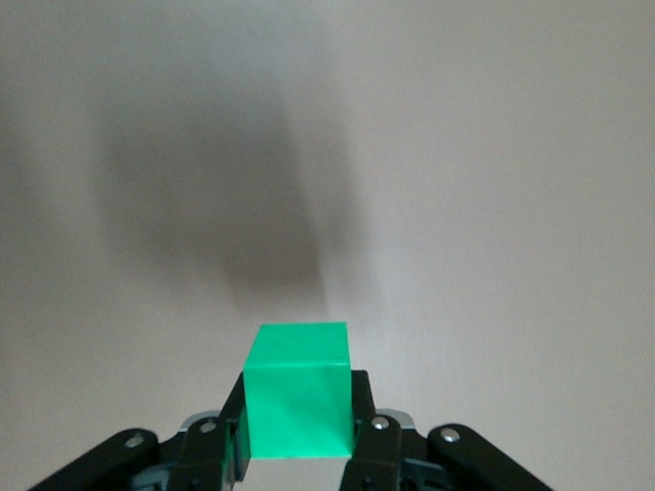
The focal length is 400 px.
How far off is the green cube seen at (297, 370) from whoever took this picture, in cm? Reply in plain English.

Seen from the camera, the green cube seen at (297, 370) lies at a depth of 12.4cm.

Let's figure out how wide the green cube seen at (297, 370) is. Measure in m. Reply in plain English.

The width across the green cube seen at (297, 370) works out to 0.033m.

